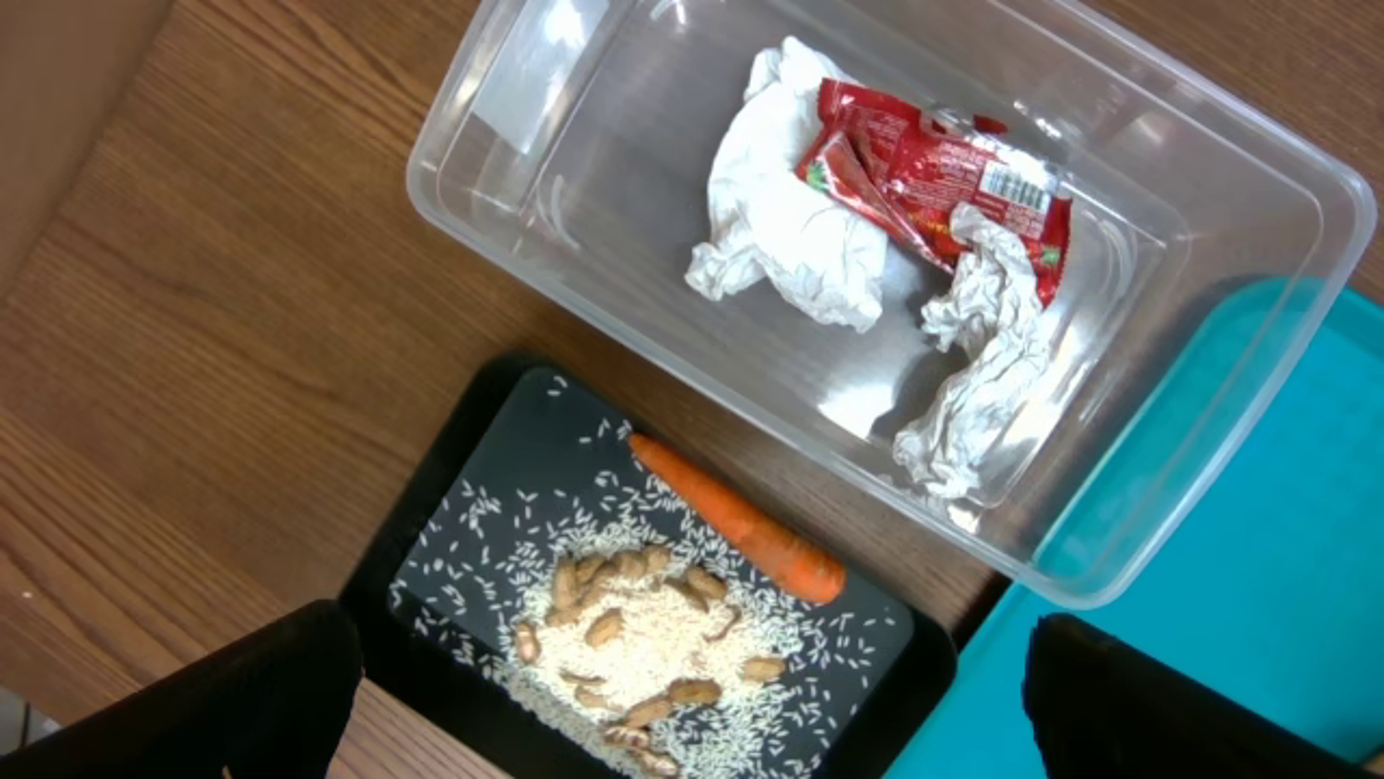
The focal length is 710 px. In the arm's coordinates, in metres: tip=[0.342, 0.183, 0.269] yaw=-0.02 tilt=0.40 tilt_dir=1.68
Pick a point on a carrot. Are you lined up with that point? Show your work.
Carrot: pixel (786, 555)
Spot straight below the gripper: (720, 427)
Offset right in the image ~ 0.034 m
Offset up in the image ~ -0.058 m
Image right, in the arm's axes = (cos(yaw), sin(yaw)) = (cos(-0.02), sin(-0.02)) = (1.000, -0.020)
Image up, in the arm's axes = (-sin(yaw), cos(yaw)) = (0.020, 1.000)
Move = offset right * image right + offset up * image up = 0.034 * (1.000, -0.020) + (-0.058) * (0.020, 1.000) = (0.033, -0.059) m
New position = tip + move = (0.342, 0.183) + (0.033, -0.059) = (0.375, 0.124) m
Length of the move = sqrt(0.033**2 + (-0.059)**2) = 0.068 m
Lined up (within 0.02 m)? 0.068 >= 0.02, so no
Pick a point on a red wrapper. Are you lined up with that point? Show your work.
Red wrapper: pixel (900, 163)
Spot straight below the gripper: (720, 427)
Offset right in the image ~ 0.079 m
Offset up in the image ~ 0.124 m
Image right, in the arm's axes = (cos(yaw), sin(yaw)) = (cos(-0.02), sin(-0.02)) = (1.000, -0.020)
Image up, in the arm's axes = (-sin(yaw), cos(yaw)) = (0.020, 1.000)
Move = offset right * image right + offset up * image up = 0.079 * (1.000, -0.020) + 0.124 * (0.020, 1.000) = (0.081, 0.122) m
New position = tip + move = (0.342, 0.183) + (0.081, 0.122) = (0.423, 0.305) m
Length of the move = sqrt(0.081**2 + 0.122**2) = 0.146 m
Lined up (within 0.02 m)? 0.146 >= 0.02, so no
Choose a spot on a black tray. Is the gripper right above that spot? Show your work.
Black tray: pixel (526, 403)
Spot straight below the gripper: (720, 427)
Offset right in the image ~ -0.102 m
Offset up in the image ~ 0.012 m
Image right, in the arm's axes = (cos(yaw), sin(yaw)) = (cos(-0.02), sin(-0.02)) = (1.000, -0.020)
Image up, in the arm's axes = (-sin(yaw), cos(yaw)) = (0.020, 1.000)
Move = offset right * image right + offset up * image up = -0.102 * (1.000, -0.020) + 0.012 * (0.020, 1.000) = (-0.102, 0.014) m
New position = tip + move = (0.342, 0.183) + (-0.102, 0.014) = (0.240, 0.197) m
Length of the move = sqrt((-0.102)**2 + 0.014**2) = 0.103 m
Lined up (within 0.02 m)? 0.103 >= 0.02, so no
